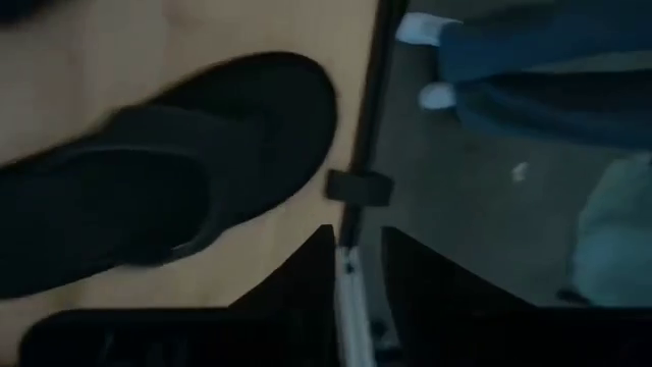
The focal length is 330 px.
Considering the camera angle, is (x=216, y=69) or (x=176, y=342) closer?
(x=176, y=342)

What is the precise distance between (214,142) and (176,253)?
0.287 feet

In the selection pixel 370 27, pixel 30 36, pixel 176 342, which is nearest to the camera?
pixel 176 342

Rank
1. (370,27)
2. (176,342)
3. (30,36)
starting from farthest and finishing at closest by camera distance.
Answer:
1. (370,27)
2. (30,36)
3. (176,342)

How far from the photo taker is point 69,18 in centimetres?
21.3

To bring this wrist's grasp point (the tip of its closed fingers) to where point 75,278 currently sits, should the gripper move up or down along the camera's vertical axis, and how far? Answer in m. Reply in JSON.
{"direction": "down", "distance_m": 0.045}

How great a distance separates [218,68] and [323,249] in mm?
201

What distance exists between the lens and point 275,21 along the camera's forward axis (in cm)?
24.9

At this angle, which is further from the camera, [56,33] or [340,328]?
[340,328]

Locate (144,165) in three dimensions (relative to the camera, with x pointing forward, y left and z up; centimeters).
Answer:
(21.8, 12.2, 1.4)

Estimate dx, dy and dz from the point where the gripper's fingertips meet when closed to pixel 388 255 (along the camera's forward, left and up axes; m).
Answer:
(-0.016, -0.007, 0.000)

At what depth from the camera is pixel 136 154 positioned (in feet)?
0.705

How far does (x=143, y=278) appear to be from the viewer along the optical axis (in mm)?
264

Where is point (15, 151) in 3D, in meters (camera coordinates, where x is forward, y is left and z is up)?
(0.222, 0.212, 0.024)

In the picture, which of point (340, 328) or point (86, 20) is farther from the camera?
point (340, 328)

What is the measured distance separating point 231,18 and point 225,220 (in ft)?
0.489

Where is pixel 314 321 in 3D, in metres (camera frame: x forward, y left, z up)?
(0.061, 0.003, -0.025)

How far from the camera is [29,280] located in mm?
214

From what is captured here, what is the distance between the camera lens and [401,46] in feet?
0.924

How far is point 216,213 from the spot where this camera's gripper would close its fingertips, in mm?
163

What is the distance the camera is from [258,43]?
0.816ft

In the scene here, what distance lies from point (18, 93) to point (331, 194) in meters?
0.229

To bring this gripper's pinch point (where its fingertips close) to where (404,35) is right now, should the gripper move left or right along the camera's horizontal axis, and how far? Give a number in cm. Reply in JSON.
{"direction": "right", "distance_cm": 5.5}

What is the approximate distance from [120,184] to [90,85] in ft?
0.242

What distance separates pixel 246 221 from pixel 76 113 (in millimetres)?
139

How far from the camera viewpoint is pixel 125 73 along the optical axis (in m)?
0.229

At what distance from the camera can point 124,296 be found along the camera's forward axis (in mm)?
263
